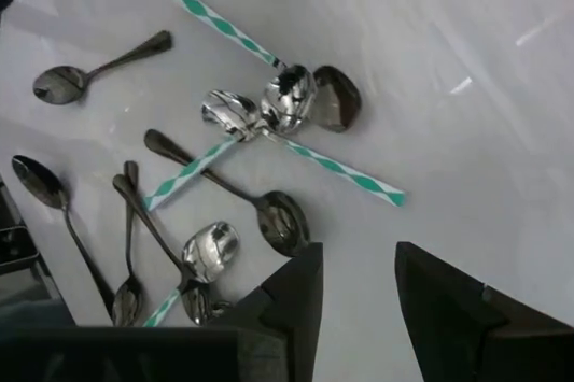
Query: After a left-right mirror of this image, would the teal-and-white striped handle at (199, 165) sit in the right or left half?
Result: right
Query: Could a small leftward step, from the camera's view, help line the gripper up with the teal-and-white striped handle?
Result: yes
